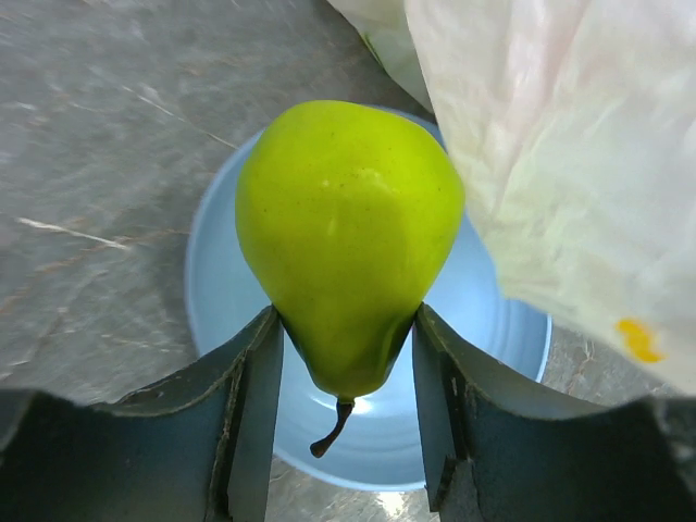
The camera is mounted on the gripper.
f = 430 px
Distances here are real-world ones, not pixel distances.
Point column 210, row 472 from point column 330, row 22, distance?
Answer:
0.292 meters.
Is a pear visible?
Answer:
Yes.
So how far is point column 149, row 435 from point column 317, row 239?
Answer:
0.073 meters.
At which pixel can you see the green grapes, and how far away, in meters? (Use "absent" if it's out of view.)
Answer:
absent
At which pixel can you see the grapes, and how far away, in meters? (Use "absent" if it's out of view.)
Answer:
absent
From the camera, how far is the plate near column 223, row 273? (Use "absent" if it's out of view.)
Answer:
0.201 meters.
